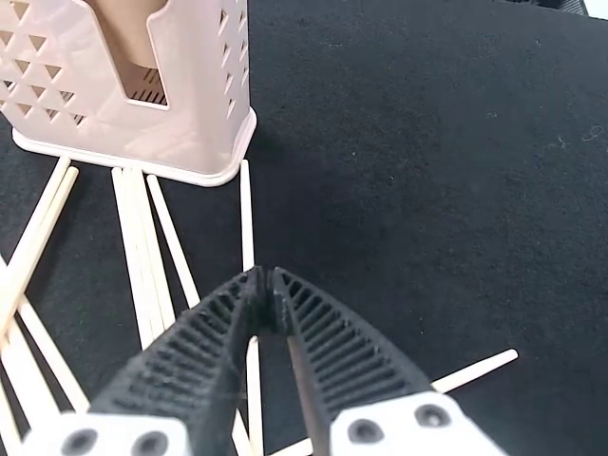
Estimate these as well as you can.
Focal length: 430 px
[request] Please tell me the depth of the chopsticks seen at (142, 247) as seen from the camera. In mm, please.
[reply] Its depth is about 220 millimeters.
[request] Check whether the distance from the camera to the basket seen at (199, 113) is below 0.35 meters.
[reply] Yep.
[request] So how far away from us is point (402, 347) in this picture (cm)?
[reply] Estimated at 19.4 centimeters.
